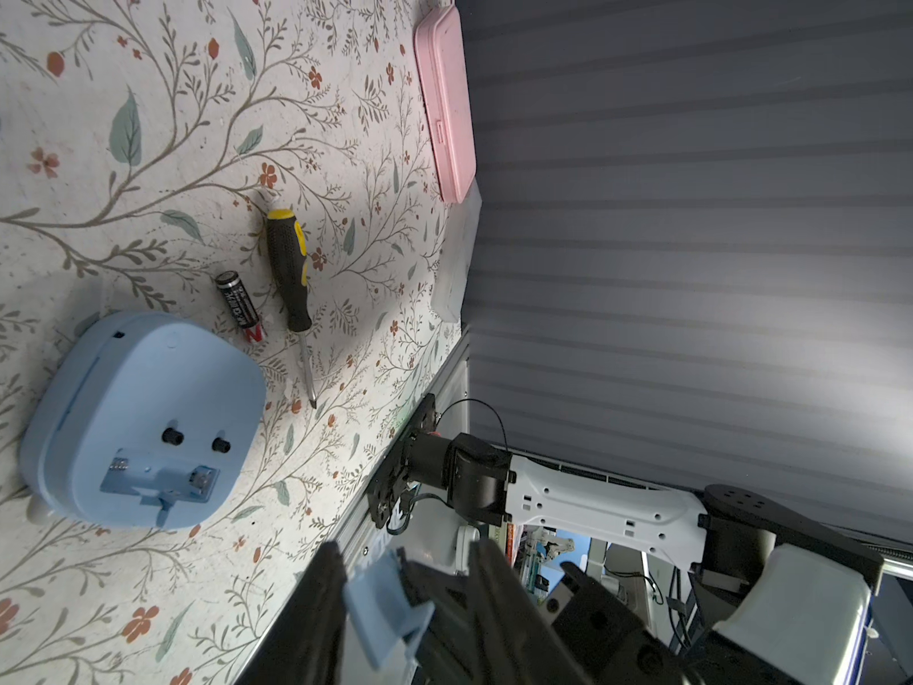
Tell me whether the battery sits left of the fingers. yes
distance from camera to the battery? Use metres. 0.237 meters
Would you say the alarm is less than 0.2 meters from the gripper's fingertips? yes
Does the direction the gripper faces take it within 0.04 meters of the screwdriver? no
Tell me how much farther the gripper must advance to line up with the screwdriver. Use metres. 0.192 meters
